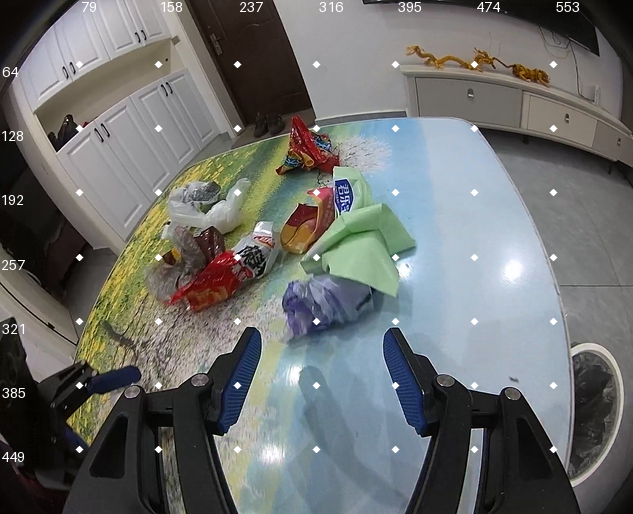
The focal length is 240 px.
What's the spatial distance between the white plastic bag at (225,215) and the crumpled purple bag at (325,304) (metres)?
0.153 m.

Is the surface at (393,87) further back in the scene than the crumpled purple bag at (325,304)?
Yes.

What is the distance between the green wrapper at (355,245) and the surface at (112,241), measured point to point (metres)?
1.758 m.

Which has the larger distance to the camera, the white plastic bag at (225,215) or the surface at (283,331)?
The white plastic bag at (225,215).

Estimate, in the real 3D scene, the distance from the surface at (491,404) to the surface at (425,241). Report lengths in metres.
0.132 m.

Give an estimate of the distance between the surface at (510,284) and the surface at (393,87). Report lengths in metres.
1.489 m.

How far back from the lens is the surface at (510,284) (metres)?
0.132 m.

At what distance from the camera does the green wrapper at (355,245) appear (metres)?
0.152 m.

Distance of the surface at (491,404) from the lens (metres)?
0.062 m.

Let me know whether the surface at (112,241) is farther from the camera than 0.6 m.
Yes.

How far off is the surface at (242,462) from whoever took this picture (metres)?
0.113 m.

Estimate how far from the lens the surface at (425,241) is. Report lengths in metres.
0.173 m.

